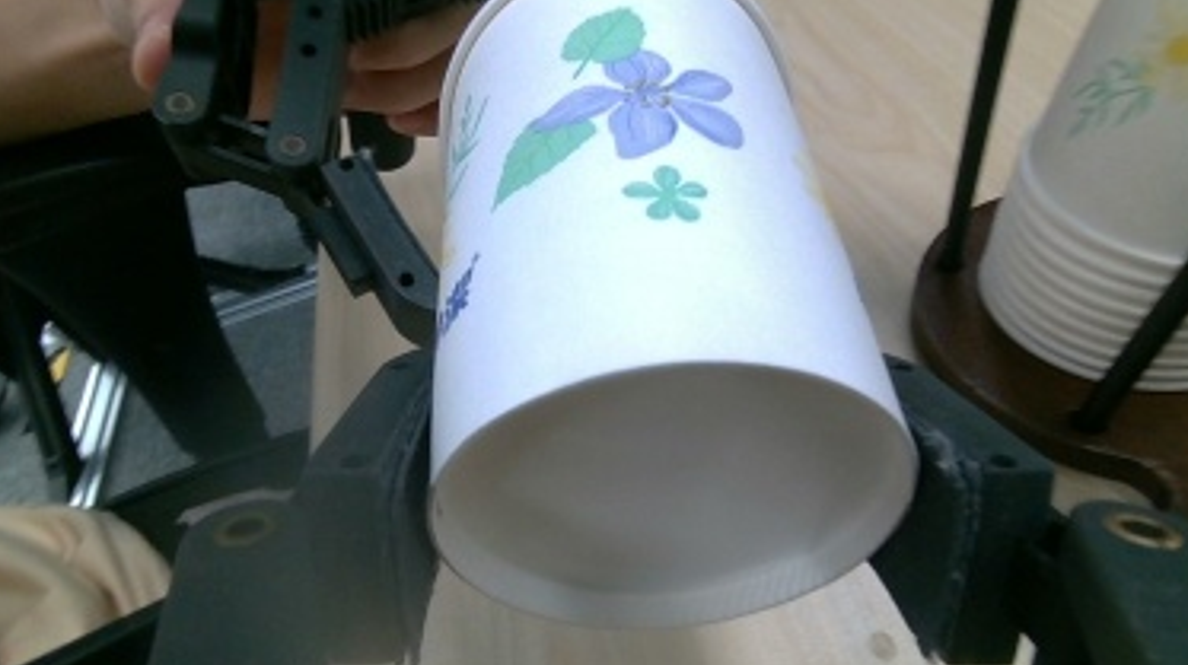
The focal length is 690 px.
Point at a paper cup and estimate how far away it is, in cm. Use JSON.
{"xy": [673, 450], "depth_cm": 6.8}
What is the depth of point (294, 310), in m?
1.35
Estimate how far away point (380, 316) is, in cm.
28.1
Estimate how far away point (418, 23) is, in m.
0.18
